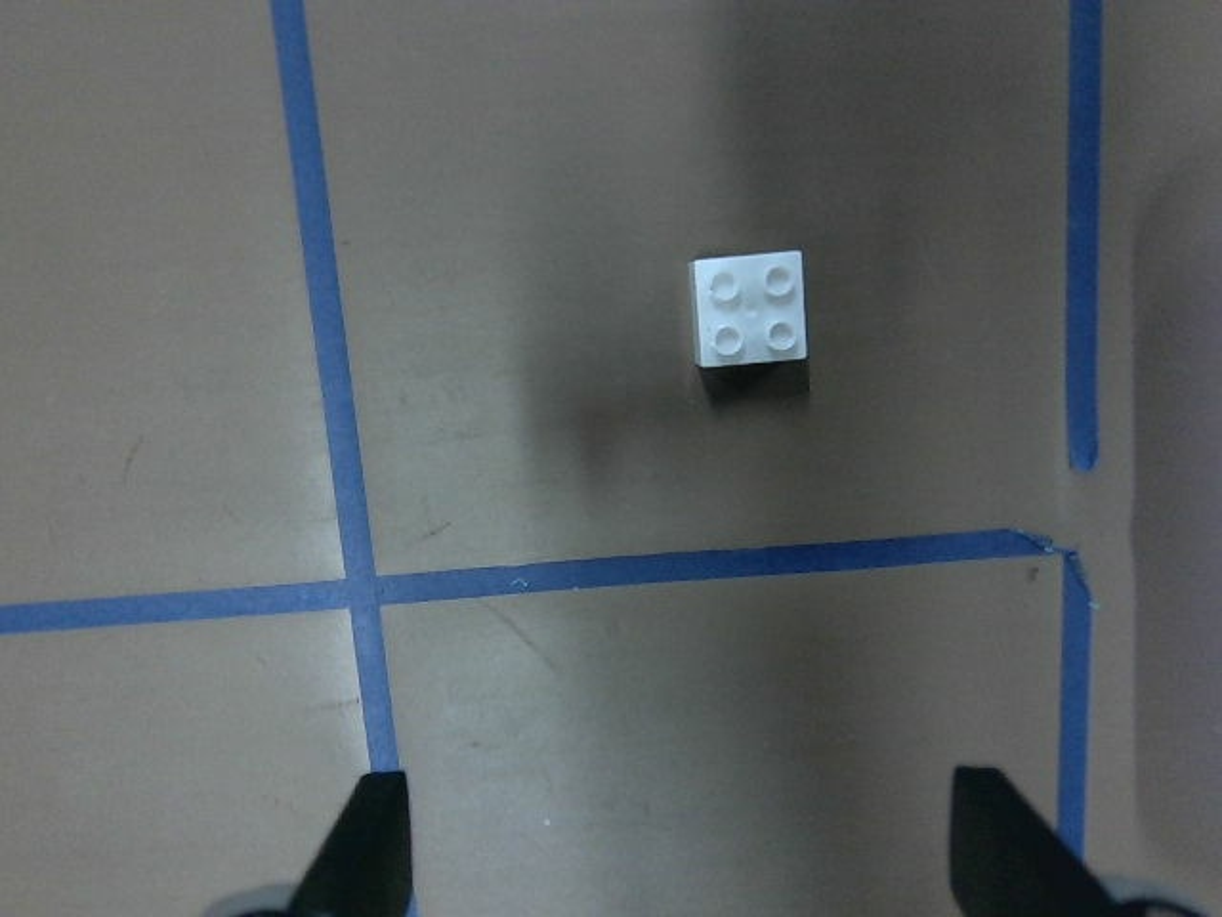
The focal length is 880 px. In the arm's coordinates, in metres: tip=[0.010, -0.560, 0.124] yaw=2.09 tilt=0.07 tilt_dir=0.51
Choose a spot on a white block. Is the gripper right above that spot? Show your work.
White block: at (749, 306)
Where the gripper would land: (652, 561)
Gap right in the image ≈ 0.028 m
Gap up in the image ≈ 0.084 m
Image right, in the arm's axes = (cos(yaw), sin(yaw)) = (cos(2.09), sin(2.09)) = (-0.496, 0.868)
Image up, in the arm's axes = (-sin(yaw), cos(yaw)) = (-0.868, -0.496)
Move = gap right × image right + gap up × image up = 0.028 × (-0.496, 0.868) + 0.084 × (-0.868, -0.496) = (-0.087, -0.017) m
Goal = tip + move = (0.010, -0.560) + (-0.087, -0.017) = (-0.077, -0.577) m
Distance to move = √((-0.087)² + (-0.017)²) = 0.089 m
Lined up (within 0.02 m)? 0.089 ≥ 0.02, so no
